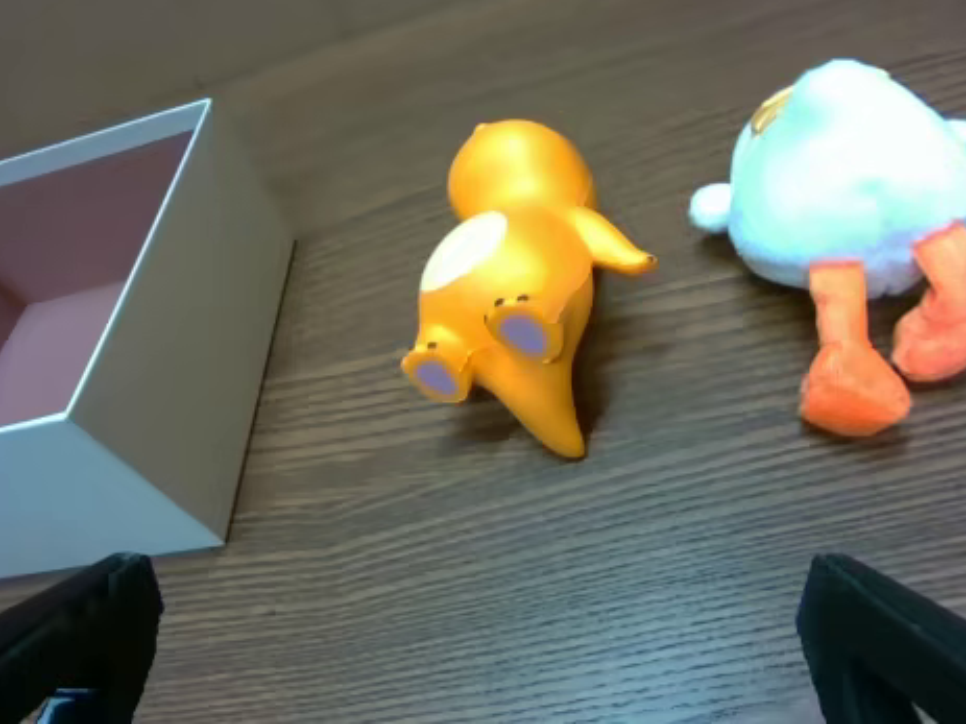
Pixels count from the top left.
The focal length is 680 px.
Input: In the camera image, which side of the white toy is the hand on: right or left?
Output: Left.
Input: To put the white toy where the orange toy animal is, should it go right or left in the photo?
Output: Left.
